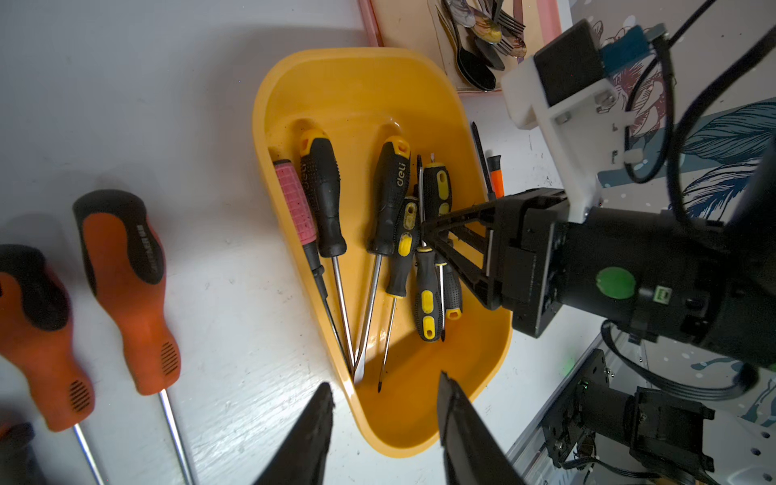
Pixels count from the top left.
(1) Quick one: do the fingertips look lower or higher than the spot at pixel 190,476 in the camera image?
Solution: The fingertips are higher in the camera image.
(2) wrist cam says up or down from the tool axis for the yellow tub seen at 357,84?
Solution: That's a move up.
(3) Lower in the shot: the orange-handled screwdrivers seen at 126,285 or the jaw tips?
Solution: The jaw tips are lower in the shot.
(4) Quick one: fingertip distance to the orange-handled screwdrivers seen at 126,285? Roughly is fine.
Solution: That's about 134 mm.
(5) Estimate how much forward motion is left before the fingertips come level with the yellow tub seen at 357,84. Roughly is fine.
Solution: It's 160 mm.
